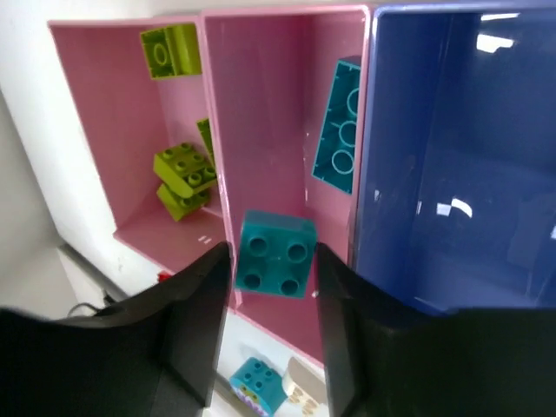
Q1. right or left: where does the narrow pink bin at pixel x=269, y=58 have to go to get to the blue container at pixel x=456, y=228?
A1. right

Q2. Compared to the blue container at pixel x=456, y=228, which way vertically is the narrow pink bin at pixel x=269, y=58 in the image, down or up?
A2. up

